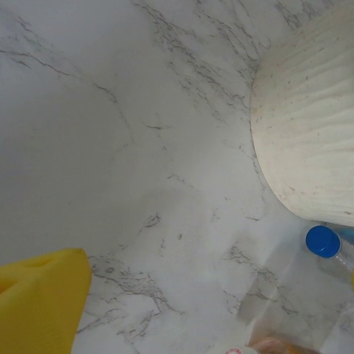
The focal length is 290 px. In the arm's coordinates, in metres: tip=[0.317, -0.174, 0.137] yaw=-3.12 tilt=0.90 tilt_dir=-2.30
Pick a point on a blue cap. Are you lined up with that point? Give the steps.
Blue cap: at (322, 240)
Where the gripper would land if it went straight down: (98, 232)
Offset right in the image: about 0.213 m
Offset up in the image: about -0.019 m
Image right, in the arm's axes = (cos(yaw), sin(yaw)) = (cos(-3.12), sin(-3.12)) = (-1.000, -0.022)
Image up, in the arm's axes = (-sin(yaw), cos(yaw)) = (0.022, -1.000)
Move = offset right * image right + offset up * image up = 0.213 * (-1.000, -0.022) + (-0.019) * (0.022, -1.000) = (-0.213, 0.014) m
Goal = tip + move = (0.317, -0.174) + (-0.213, 0.014) = (0.104, -0.160) m
Length of the move = sqrt((-0.213)^2 + 0.014^2) = 0.213 m
Lined up (within 0.02 m)? 0.213 >= 0.02, so no
